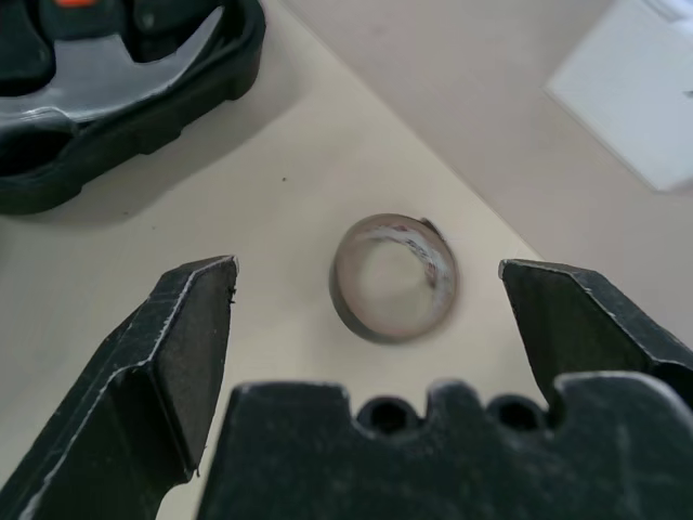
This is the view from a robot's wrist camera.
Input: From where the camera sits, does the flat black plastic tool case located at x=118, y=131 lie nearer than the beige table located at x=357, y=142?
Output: yes
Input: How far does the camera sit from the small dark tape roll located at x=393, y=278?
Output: Depth: 16.5 centimetres.
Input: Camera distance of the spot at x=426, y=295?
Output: Its depth is about 16.5 centimetres.
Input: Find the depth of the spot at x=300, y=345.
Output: It's 15.9 centimetres away.
